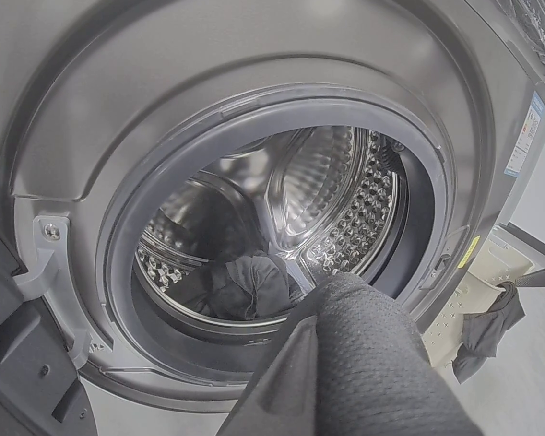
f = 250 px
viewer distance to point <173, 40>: 9.6 cm
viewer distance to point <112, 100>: 10.3 cm
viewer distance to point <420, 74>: 13.4 cm
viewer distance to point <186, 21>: 9.2 cm
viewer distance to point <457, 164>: 19.4 cm
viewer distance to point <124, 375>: 21.6 cm
